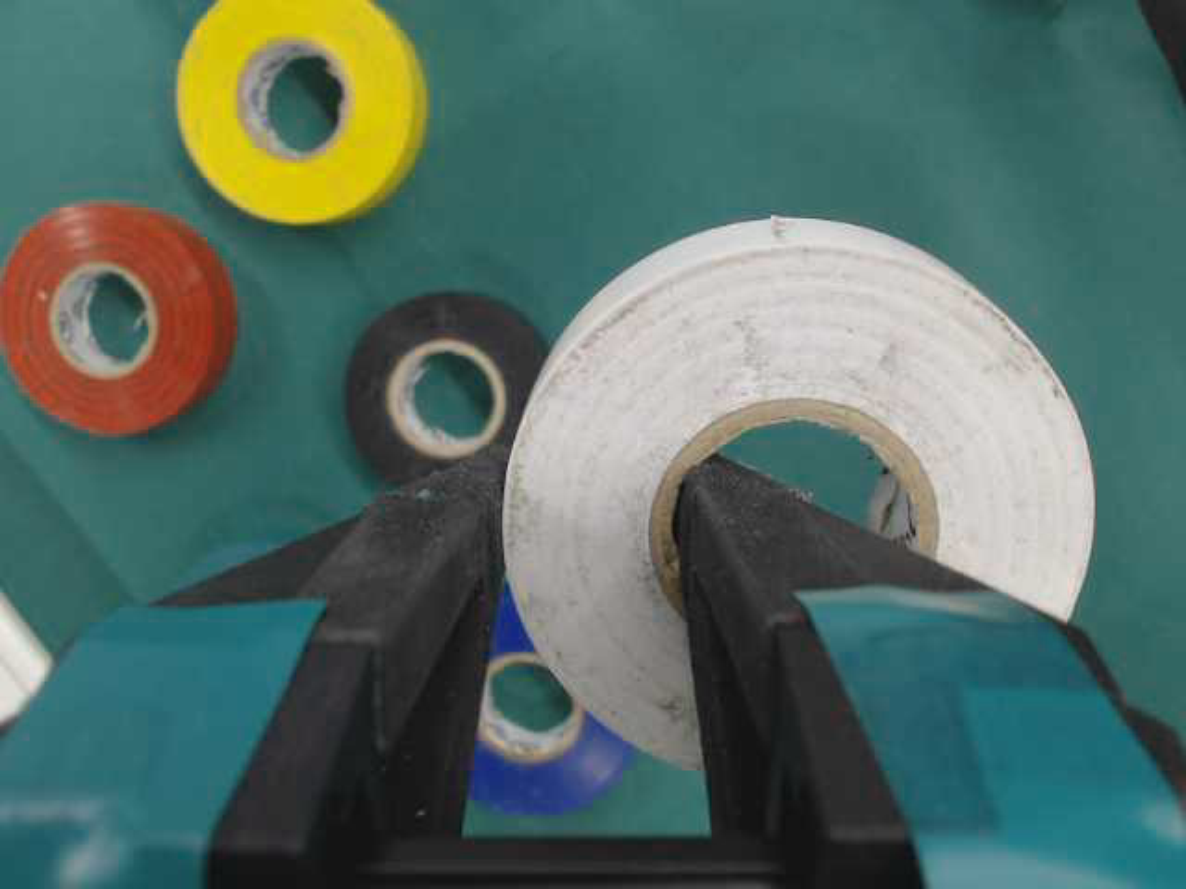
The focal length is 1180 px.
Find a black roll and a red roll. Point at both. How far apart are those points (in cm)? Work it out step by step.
Black roll: pixel (430, 323), depth ≈ 36.9 cm
Red roll: pixel (97, 393), depth ≈ 38.4 cm
Difference in the image plane ≈ 11.3 cm
Depth difference = 38.4 - 36.9 = 1.5 cm
Total distance = sqrt(difference in the image plane^2 + depth difference^2) = sqrt(11.3^2 + 1.5^2) = 11.4 cm
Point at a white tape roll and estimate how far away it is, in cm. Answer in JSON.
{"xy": [771, 319], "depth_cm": 13.3}
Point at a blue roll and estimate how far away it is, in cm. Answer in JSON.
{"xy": [529, 773], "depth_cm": 38.5}
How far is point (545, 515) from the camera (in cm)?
14.5
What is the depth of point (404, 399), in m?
0.379
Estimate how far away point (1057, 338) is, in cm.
36.2
